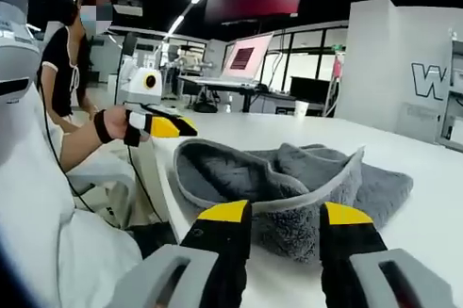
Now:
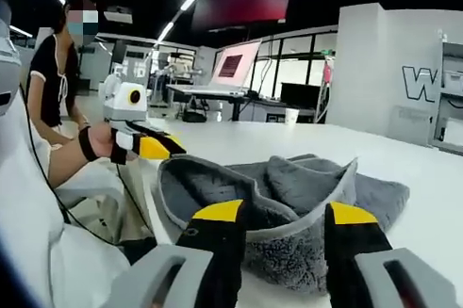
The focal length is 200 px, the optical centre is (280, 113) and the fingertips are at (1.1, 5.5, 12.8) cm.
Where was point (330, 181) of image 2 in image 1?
[337, 168]
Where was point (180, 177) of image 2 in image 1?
[195, 161]
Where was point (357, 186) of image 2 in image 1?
[363, 172]
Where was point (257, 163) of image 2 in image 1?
[268, 150]
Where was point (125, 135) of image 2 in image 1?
[139, 115]
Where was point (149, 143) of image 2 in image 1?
[161, 123]
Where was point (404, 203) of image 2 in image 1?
[407, 193]
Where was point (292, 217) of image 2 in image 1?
[304, 191]
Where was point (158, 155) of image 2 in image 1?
[170, 134]
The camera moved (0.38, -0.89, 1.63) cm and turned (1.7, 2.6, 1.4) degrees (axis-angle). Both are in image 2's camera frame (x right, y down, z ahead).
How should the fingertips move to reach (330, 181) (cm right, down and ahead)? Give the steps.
Same point in image 1: (337, 168)
Lens distortion: small
Without the rotation = (337, 168) rotated by (-1.7, -2.6, -1.4) degrees = (329, 172)
Shift in y = 172 - 181 = -9 px, too small to triangulate
Depth by eye ≈ 28.3 cm
Right of the camera ≈ 7.5 cm
Down from the camera ≈ 10.4 cm
Offset = (right, down, depth) - fingertips = (7.5, 10.4, 28.3) - (1.1, 5.5, 12.8) = (6.4, 4.9, 15.5) cm
Is that point where the fingertips would close? no
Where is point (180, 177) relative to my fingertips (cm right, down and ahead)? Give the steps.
Same point in image 1: (195, 161)
Lens distortion: too large to triangulate
Depth by eye ≈ 22.8 cm
Right of the camera ≈ -13.1 cm
Down from the camera ≈ 8.5 cm
Offset = (right, down, depth) - fingertips = (-13.1, 8.5, 22.8) - (1.1, 5.5, 12.8) = (-14.2, 3.0, 10.0) cm
Is that point where the fingertips would close? no
